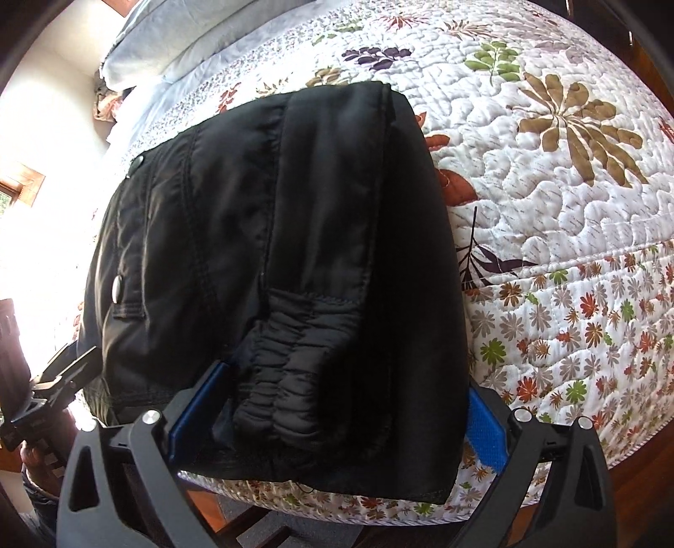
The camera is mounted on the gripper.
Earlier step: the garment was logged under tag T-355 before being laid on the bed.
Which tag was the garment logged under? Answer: The garment was logged under tag T-355.
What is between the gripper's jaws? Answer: A folded black garment, which looks like a jacket, is between the jaws.
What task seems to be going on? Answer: Folding or handling clothing on a bed.
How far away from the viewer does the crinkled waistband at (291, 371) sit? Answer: 8.7 cm.
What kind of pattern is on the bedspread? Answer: Floral
